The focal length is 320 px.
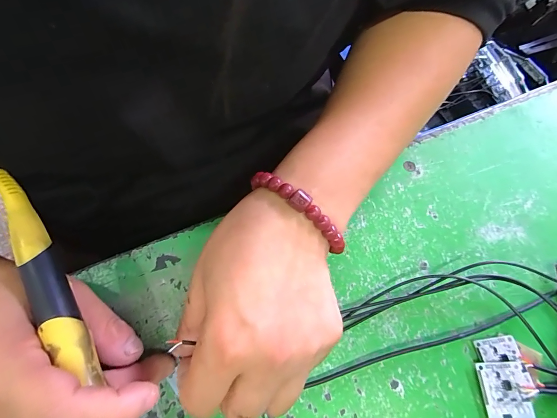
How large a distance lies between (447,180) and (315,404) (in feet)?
0.60

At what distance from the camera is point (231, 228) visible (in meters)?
0.17

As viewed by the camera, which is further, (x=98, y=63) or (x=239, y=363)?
(x=239, y=363)

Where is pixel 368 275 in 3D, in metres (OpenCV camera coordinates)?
(0.060, 0.045, 0.222)

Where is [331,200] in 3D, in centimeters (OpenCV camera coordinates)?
(2.8, -0.5, 17.5)

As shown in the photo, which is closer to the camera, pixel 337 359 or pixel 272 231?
pixel 272 231

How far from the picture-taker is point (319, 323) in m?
0.16

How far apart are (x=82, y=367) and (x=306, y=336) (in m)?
0.10

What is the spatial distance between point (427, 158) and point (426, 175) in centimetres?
1.5

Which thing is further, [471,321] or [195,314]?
[471,321]

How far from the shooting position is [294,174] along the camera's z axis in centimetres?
17.5

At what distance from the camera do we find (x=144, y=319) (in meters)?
0.20

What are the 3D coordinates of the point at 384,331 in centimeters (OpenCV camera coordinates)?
(6.6, 7.7, 21.0)

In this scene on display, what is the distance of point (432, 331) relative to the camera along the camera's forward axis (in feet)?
0.69

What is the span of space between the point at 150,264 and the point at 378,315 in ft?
0.51

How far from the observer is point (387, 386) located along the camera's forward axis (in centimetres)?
19.8

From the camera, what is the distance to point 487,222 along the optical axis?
9.48 inches

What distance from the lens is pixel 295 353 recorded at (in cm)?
15.1

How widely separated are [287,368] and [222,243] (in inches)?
2.61

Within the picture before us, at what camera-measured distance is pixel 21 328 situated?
0.14 meters

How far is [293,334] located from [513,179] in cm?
21.9

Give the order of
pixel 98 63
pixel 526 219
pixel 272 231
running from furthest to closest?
pixel 526 219 > pixel 272 231 > pixel 98 63

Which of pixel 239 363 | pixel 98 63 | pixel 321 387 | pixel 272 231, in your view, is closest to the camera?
pixel 98 63
